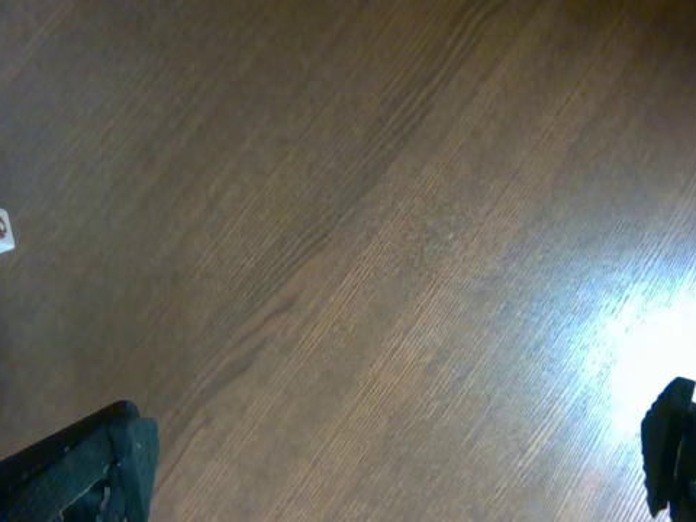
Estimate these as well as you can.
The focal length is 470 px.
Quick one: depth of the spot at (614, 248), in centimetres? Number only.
31.5
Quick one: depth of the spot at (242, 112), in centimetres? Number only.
35.1
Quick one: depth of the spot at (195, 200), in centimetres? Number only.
34.2
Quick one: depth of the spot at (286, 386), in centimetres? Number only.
31.7
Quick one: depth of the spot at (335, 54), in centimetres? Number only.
35.3
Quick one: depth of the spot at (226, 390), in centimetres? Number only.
31.9
